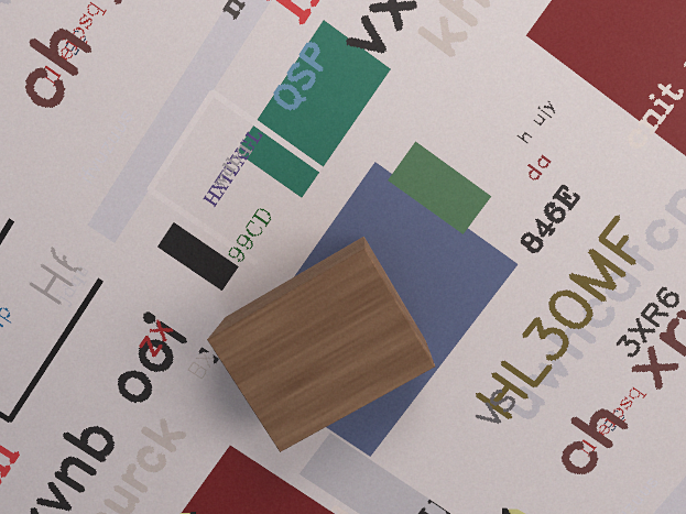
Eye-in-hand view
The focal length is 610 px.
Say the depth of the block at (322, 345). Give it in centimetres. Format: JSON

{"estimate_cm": 21.7}

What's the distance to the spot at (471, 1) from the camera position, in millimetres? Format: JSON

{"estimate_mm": 227}

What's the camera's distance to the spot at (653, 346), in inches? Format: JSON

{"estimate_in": 9.7}

